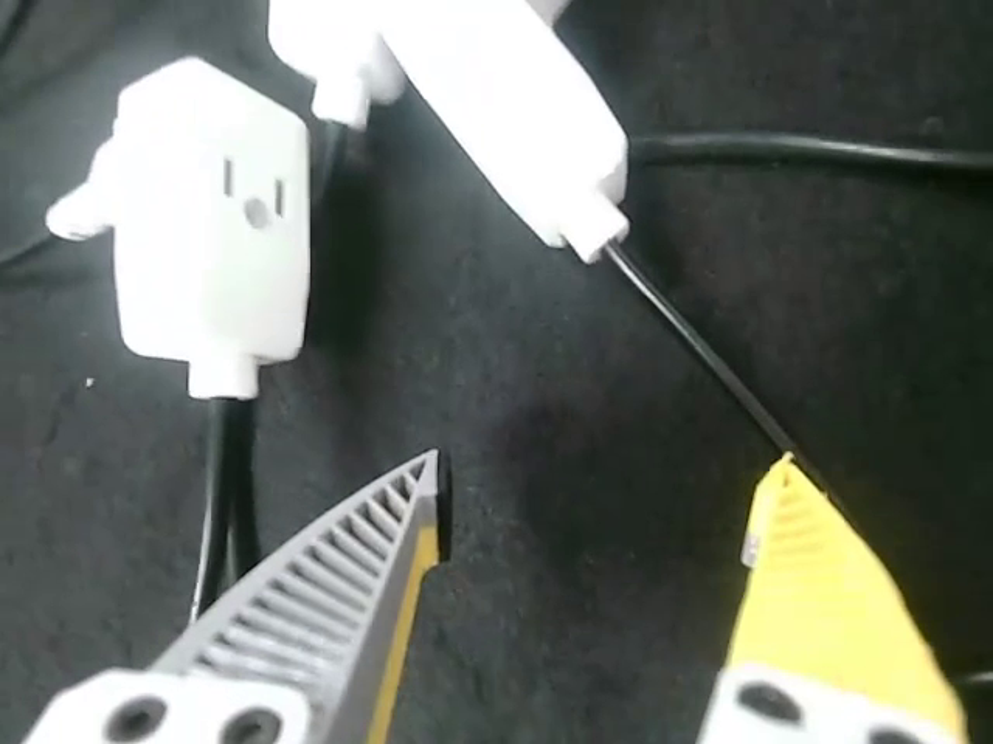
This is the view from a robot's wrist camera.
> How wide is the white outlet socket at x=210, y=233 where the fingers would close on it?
5.1 centimetres, roughly.
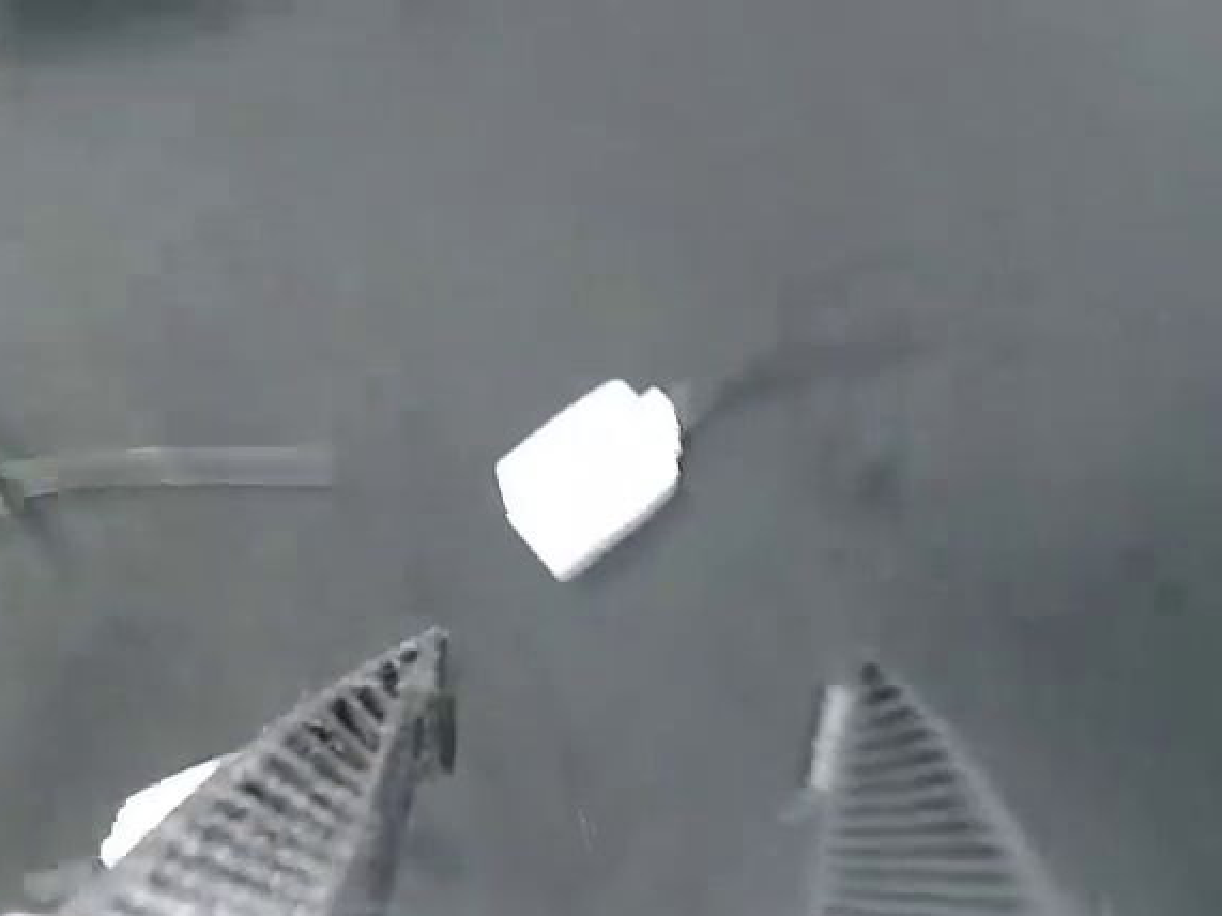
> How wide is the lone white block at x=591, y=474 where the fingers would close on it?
4.2 centimetres, roughly.
